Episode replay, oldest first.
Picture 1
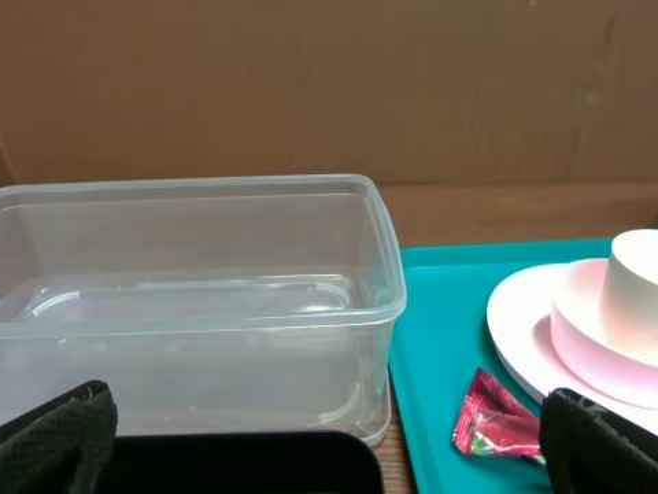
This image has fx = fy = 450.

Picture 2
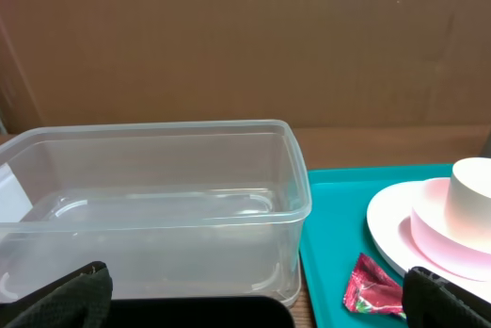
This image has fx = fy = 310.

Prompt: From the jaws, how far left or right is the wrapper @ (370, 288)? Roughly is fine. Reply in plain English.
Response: About 99 mm right, I think.

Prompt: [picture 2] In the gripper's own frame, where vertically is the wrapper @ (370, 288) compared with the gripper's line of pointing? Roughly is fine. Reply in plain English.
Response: Nudge it 140 mm down.

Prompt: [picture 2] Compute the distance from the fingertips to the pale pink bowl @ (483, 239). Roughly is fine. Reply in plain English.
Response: 261 mm away.

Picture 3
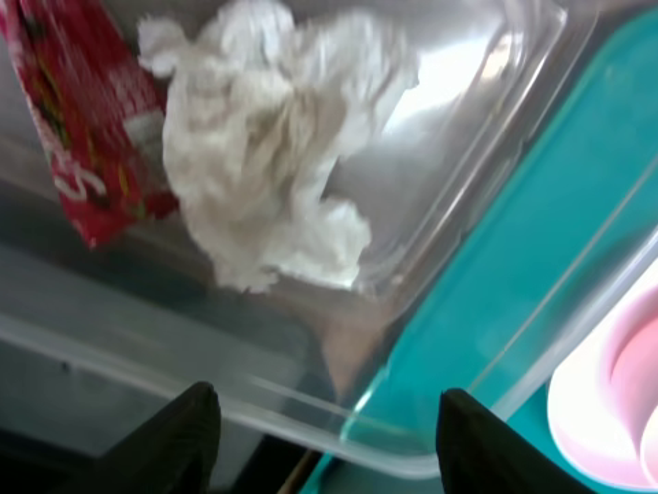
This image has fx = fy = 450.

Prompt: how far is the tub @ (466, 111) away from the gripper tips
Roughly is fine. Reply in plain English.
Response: Around 159 mm to the tub @ (466, 111).

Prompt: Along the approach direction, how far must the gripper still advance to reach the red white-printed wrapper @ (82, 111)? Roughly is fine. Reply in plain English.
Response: 101 mm.

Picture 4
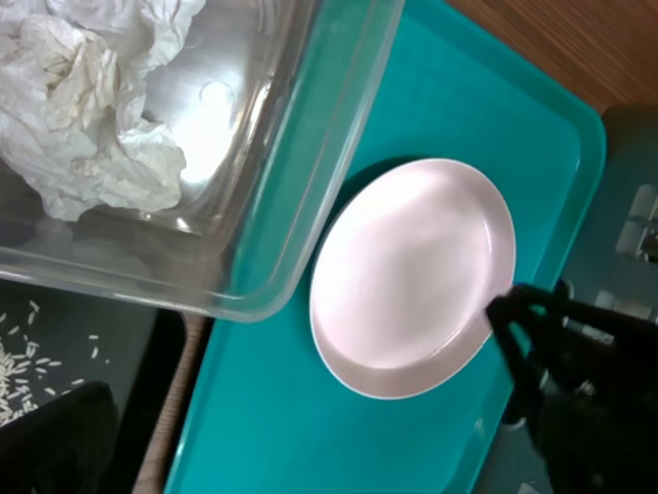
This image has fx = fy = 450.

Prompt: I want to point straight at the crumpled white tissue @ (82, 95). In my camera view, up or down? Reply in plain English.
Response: Shift up, then it points at the crumpled white tissue @ (82, 95).

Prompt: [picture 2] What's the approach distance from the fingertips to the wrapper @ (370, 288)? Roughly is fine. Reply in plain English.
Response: 125 mm in the pointing direction.

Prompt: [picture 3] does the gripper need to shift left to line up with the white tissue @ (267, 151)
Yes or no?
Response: yes

